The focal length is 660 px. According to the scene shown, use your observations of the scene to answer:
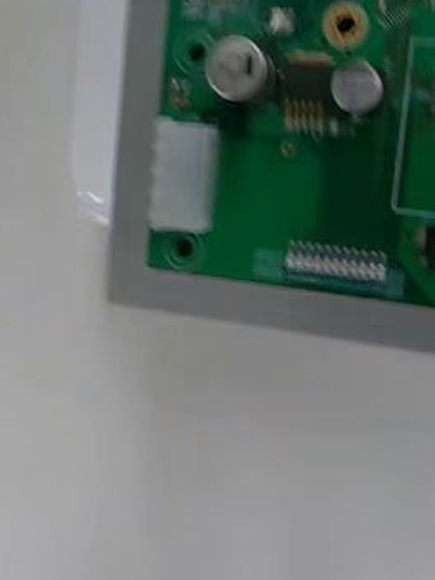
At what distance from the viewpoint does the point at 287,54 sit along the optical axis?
0.140 metres

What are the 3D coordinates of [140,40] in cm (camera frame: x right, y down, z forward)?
(-1.8, -5.8, 14.9)

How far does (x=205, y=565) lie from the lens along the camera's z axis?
312 mm

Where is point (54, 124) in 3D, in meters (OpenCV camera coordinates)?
(-0.078, -0.080, 0.313)

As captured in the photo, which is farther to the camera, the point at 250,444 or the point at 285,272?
the point at 250,444

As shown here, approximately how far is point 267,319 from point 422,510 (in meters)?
0.167

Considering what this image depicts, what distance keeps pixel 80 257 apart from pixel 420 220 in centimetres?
20.9

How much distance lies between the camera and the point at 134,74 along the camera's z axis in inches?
5.95

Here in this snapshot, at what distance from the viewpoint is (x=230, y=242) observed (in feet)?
0.499

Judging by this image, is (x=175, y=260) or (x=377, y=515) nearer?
(x=175, y=260)

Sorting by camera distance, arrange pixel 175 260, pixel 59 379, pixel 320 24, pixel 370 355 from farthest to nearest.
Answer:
pixel 59 379 > pixel 370 355 > pixel 175 260 > pixel 320 24

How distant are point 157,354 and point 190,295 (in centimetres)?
15.2

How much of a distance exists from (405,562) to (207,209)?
20.3cm

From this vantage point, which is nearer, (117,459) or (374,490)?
(374,490)

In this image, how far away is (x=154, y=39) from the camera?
0.148 m

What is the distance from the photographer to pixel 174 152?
5.98 inches

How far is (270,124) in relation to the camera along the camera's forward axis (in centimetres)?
14.4

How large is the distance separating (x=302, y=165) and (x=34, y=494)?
0.256m

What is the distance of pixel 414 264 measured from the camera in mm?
141

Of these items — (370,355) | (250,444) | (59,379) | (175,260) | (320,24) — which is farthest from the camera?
(59,379)

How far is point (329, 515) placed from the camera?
11.38 inches

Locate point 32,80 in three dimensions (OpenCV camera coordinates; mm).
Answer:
(-90, -101, 313)

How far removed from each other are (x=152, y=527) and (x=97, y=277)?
119mm
